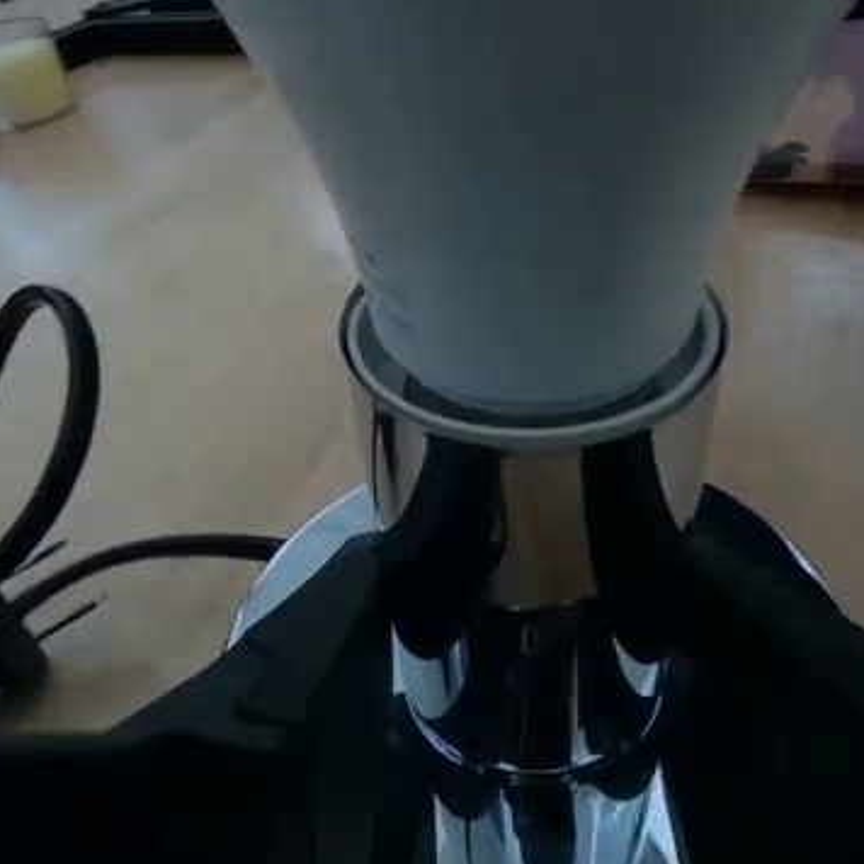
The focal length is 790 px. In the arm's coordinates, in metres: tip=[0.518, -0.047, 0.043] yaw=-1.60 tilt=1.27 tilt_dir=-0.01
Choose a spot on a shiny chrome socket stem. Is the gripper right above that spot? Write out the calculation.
Shiny chrome socket stem: pixel (535, 506)
Spot straight below the gripper: (541, 731)
Error right in the picture ≈ -0.002 m
Error up in the picture ≈ -0.017 m, after correcting for the viewing angle (in raw pixels, the point is above the landing spot)
Picture right, in the arm's axes = (cos(yaw), sin(yaw)) = (cos(-1.60), sin(-1.60)) = (-0.029, -1.000)
Picture up, in the arm's axes = (-sin(yaw), cos(yaw)) = (1.000, -0.029)
Move = error right · picture right + error up · picture up = -0.002 · (-0.029, -1.000) + (-0.017) · (1.000, -0.029) = (-0.017, 0.002) m
Target = tip + move = (0.518, -0.047) + (-0.017, 0.002) = (0.501, -0.045) m
Length of the move = √((-0.017)² + 0.002²) = 0.017 m
Lined up (within 0.02 m)? 0.017 < 0.02, so yes
